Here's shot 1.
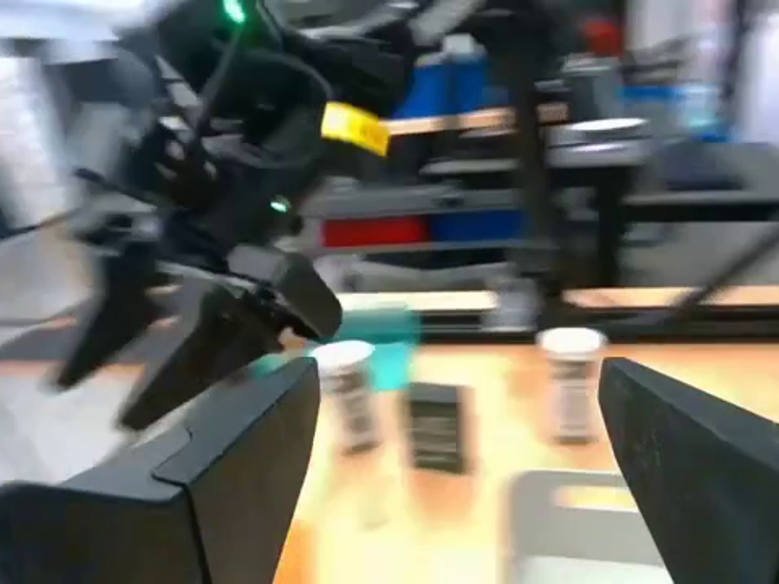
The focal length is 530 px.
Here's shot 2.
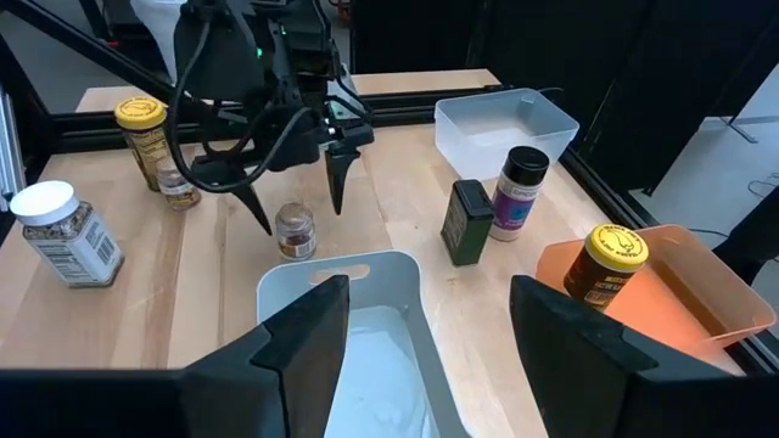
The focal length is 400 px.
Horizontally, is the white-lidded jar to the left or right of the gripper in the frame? Left
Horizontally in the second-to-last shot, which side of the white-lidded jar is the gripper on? Left
